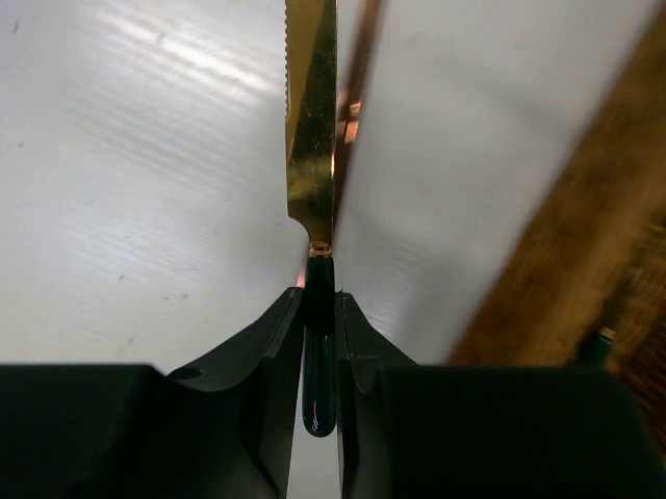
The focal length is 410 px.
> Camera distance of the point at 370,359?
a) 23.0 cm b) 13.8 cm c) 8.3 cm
c) 8.3 cm
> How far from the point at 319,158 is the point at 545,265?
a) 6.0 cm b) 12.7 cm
b) 12.7 cm
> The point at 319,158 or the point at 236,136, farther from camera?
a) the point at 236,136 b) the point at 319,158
a) the point at 236,136
